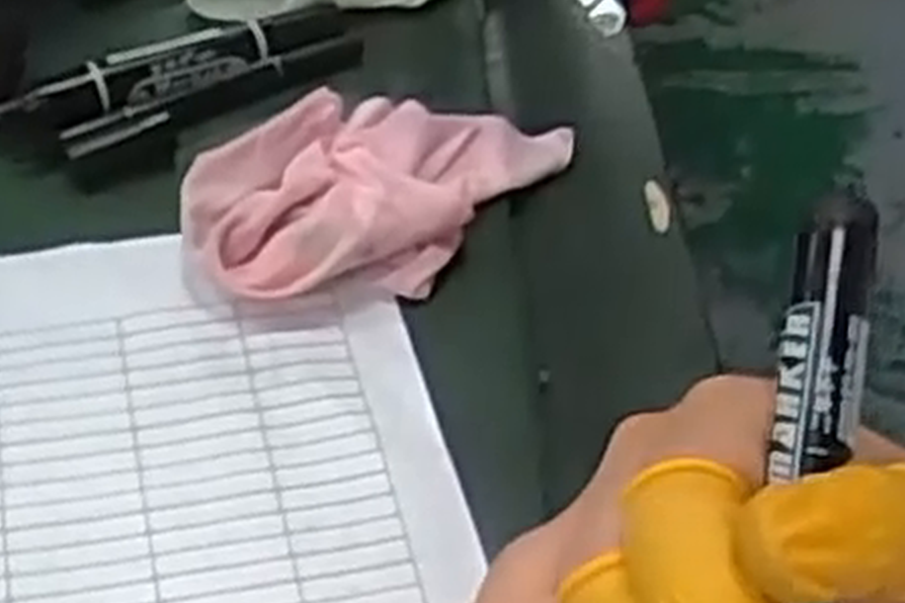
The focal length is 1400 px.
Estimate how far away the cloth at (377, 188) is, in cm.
44.3
